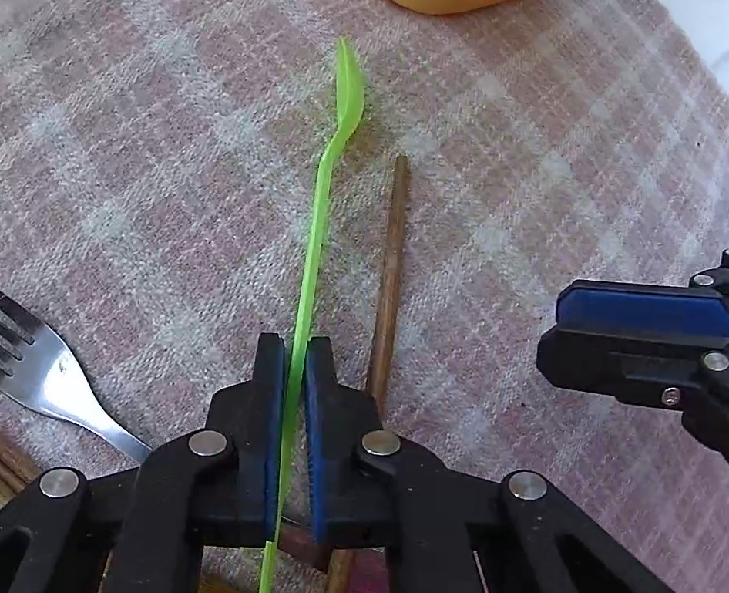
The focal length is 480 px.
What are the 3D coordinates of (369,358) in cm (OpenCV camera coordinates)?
(0.2, 1.6, 12.3)

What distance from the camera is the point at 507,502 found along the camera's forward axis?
7.2 cm

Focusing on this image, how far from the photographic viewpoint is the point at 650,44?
194 mm

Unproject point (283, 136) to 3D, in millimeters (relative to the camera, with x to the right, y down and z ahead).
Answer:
(-22, -44, 124)

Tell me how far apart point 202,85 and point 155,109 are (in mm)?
15

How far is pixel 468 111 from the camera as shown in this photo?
14.5 centimetres

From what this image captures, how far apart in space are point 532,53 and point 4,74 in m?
0.187

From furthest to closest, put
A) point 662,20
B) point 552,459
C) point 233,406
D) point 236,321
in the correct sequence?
point 662,20 → point 552,459 → point 236,321 → point 233,406

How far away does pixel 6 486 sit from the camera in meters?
0.088

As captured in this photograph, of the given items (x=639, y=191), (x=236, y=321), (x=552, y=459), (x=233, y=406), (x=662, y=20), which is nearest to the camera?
(x=233, y=406)

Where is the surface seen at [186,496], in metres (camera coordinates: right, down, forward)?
(-0.027, 0.033, 0.067)

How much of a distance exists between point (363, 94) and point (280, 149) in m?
0.029

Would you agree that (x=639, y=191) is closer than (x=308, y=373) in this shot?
No

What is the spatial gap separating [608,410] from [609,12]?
187 millimetres

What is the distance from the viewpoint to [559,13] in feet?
0.565

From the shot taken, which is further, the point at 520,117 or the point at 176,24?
the point at 520,117

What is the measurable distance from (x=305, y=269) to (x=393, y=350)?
0.032 meters

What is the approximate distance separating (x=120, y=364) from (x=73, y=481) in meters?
0.044

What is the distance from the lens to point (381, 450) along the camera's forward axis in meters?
0.082

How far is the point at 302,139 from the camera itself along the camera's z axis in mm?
126

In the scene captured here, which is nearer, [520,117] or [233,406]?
[233,406]

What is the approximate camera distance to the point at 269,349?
10.9 centimetres

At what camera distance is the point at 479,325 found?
0.134 meters
